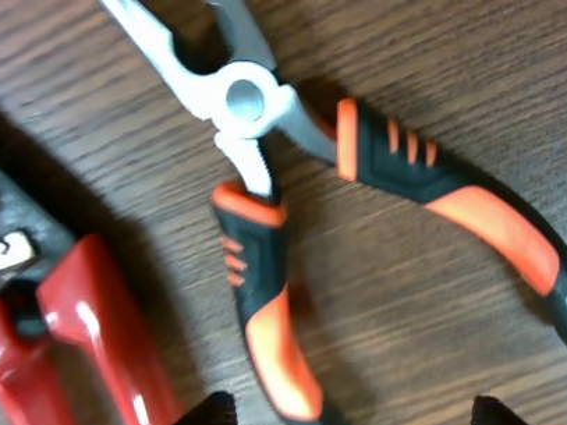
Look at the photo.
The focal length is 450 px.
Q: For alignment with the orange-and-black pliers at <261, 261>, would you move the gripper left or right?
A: Left, no doubt.
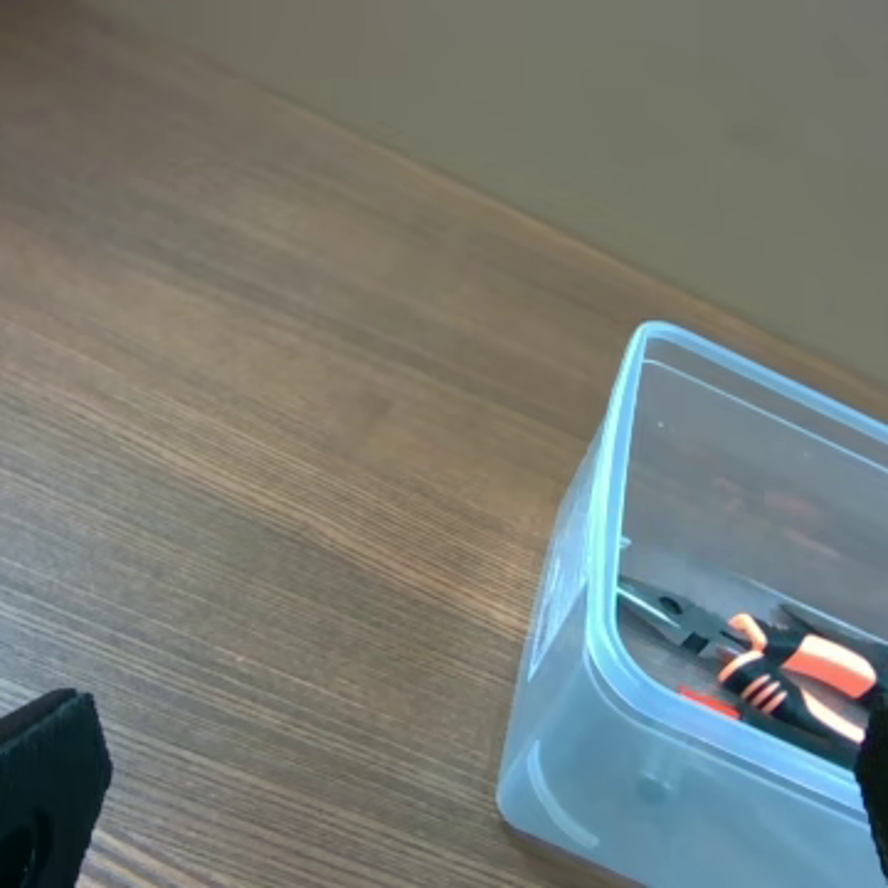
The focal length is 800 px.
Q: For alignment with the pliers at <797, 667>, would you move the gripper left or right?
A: Right, no doubt.
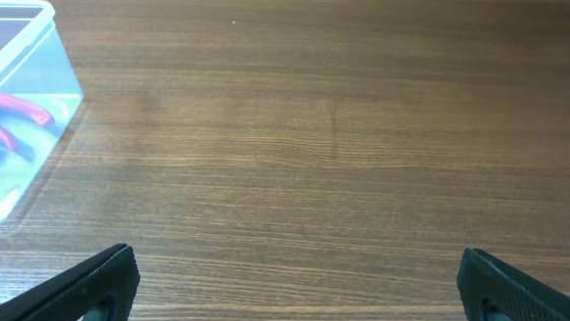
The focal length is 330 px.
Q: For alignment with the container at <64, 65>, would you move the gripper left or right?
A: Left, no doubt.
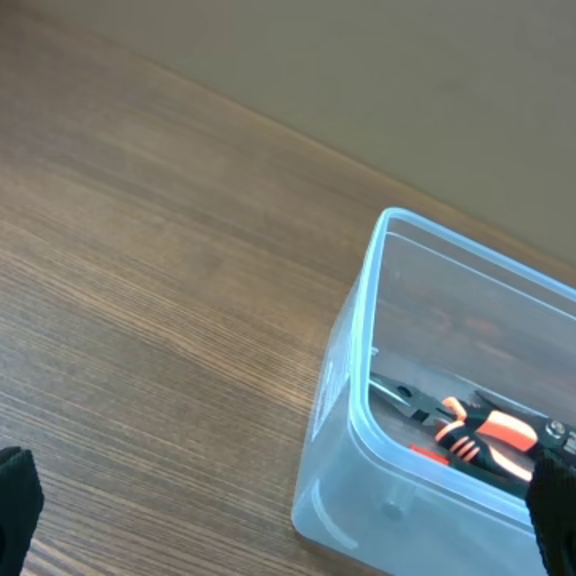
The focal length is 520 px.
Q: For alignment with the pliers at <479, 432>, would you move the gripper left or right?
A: Right, no doubt.
